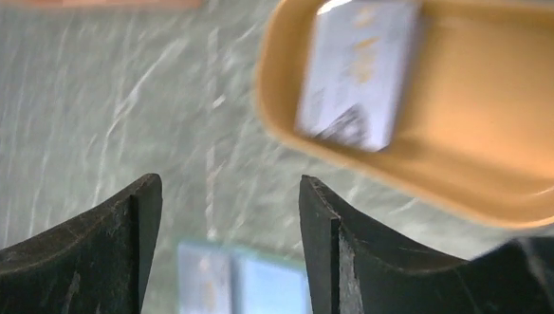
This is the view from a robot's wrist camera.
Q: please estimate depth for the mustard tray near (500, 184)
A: 23.4 centimeters
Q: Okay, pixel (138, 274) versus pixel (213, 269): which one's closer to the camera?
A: pixel (138, 274)
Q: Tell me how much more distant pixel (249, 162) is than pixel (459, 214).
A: 8.7 centimeters
